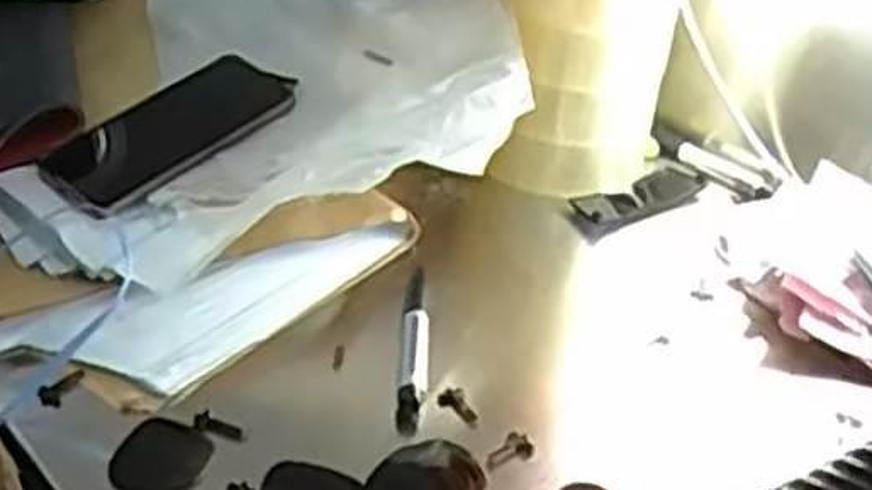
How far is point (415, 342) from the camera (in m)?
0.690
